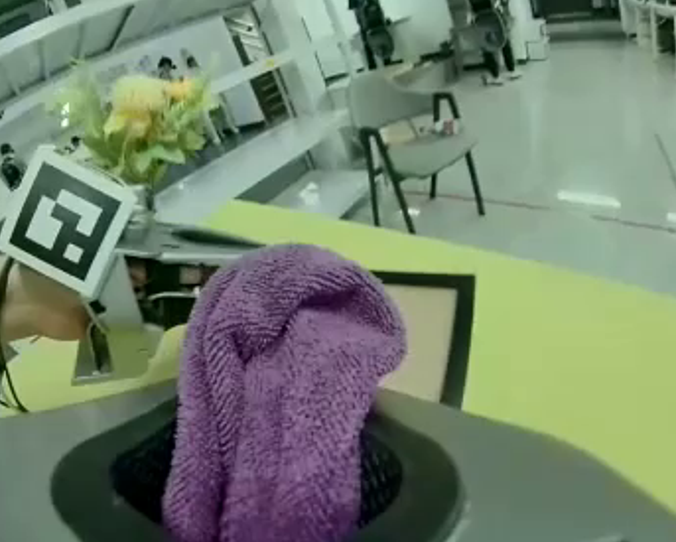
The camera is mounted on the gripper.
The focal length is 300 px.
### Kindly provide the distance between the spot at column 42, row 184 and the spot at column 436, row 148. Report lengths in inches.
56.3 inches

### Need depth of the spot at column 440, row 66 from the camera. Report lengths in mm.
3709 millimetres

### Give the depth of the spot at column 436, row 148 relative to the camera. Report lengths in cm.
129.7 centimetres

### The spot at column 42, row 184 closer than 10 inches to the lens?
yes

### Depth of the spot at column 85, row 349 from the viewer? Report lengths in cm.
18.0 centimetres

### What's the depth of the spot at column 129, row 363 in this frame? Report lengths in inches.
7.0 inches

